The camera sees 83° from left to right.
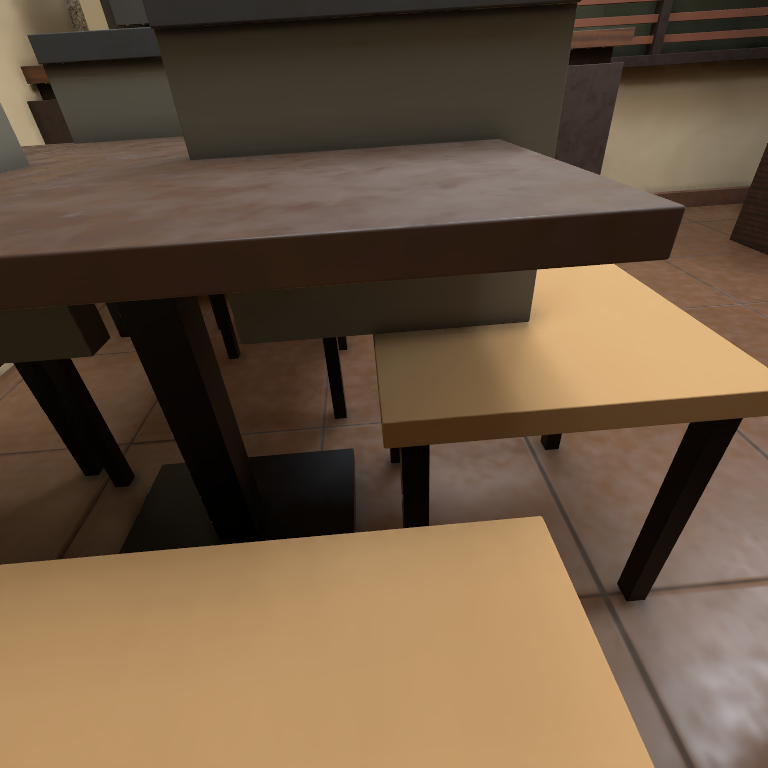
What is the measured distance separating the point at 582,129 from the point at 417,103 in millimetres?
1960

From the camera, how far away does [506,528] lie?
1.194ft

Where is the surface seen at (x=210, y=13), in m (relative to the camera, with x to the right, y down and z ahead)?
(-0.172, -0.368, 0.431)

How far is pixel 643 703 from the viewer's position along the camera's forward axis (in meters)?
0.665

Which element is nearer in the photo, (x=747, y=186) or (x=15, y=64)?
(x=15, y=64)

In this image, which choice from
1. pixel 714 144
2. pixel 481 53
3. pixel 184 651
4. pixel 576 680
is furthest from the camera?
pixel 714 144

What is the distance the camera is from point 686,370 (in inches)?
21.14

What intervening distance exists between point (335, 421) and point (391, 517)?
15.01 inches

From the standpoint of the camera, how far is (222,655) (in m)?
0.294

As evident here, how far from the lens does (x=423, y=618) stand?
0.307 meters

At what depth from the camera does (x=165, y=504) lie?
0.977 m

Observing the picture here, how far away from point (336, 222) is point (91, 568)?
0.340 metres

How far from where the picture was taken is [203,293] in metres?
0.242

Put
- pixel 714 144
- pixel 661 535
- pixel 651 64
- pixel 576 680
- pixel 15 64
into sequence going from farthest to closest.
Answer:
pixel 714 144
pixel 651 64
pixel 15 64
pixel 661 535
pixel 576 680

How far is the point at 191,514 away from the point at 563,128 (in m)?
2.201

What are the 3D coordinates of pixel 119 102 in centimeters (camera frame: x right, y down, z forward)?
(-47.8, -50.9, 78.4)

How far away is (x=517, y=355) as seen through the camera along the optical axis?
23.11 inches

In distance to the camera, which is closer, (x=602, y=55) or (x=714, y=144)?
(x=602, y=55)

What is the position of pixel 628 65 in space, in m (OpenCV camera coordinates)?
(1.355, -1.765, 2.402)

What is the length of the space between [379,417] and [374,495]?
292 mm

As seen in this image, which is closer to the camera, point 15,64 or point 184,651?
point 184,651

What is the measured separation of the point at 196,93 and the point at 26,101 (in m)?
2.057

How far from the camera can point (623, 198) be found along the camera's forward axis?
0.252 metres
